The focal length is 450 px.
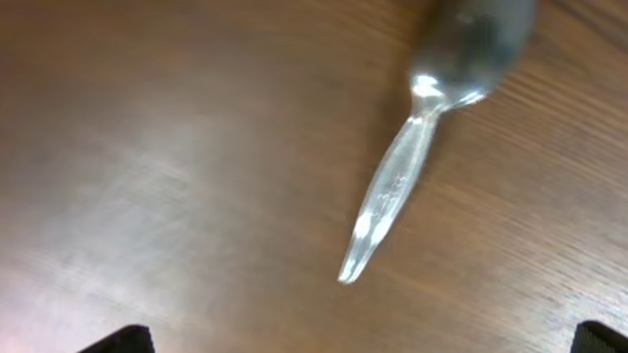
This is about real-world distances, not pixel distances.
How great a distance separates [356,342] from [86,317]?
0.491ft

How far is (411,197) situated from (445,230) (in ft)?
0.061

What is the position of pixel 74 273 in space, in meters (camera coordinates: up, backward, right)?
(-0.049, -0.238, -0.119)

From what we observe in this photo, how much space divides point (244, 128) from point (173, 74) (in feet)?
0.099

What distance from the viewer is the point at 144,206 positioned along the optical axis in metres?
0.201

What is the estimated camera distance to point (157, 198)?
0.644ft

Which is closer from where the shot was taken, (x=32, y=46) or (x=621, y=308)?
(x=621, y=308)

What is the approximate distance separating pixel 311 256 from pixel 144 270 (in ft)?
0.283

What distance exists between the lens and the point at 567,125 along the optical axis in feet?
0.429

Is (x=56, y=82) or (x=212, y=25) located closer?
(x=212, y=25)

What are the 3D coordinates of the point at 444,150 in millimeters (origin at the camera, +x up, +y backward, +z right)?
(9, -147, 44)

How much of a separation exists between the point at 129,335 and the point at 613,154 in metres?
0.140

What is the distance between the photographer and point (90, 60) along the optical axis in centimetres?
17.3

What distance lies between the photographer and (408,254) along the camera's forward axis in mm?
172

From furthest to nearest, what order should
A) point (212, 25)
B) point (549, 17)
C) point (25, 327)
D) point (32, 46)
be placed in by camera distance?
point (25, 327) > point (32, 46) > point (212, 25) > point (549, 17)

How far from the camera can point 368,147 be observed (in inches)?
6.11

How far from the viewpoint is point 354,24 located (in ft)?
0.450

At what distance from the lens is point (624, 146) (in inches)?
5.05

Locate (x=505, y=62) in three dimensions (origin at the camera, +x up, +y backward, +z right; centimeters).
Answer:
(3.1, -11.9, 5.2)

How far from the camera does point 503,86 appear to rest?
0.432 feet

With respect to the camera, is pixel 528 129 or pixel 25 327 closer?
pixel 528 129

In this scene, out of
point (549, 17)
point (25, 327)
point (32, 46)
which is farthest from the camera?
point (25, 327)

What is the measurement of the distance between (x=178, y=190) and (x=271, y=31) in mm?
80
